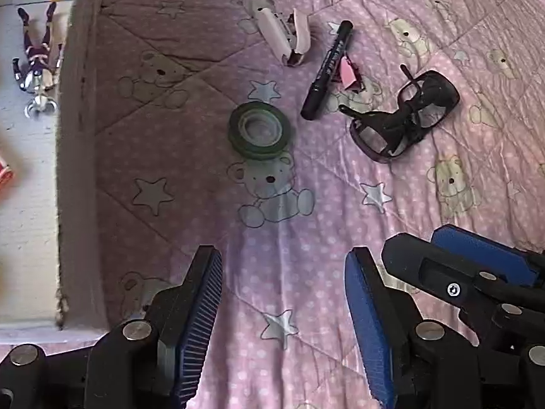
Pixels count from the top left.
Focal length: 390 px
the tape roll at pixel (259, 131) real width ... 4.9 centimetres.
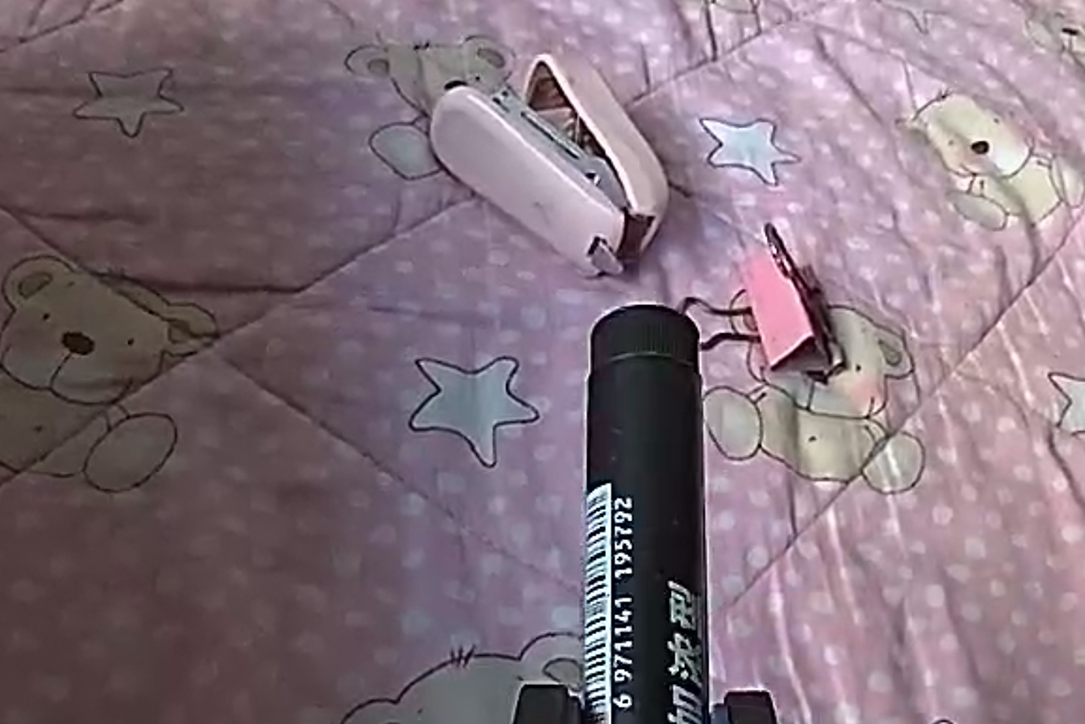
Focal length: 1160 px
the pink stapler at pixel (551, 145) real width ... 5.6 centimetres.
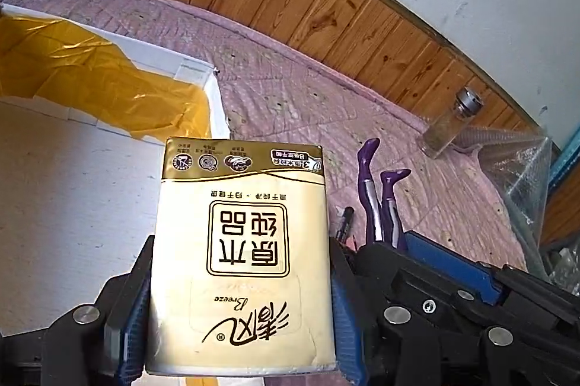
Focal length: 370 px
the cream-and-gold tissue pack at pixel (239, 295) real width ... 4.9 centimetres.
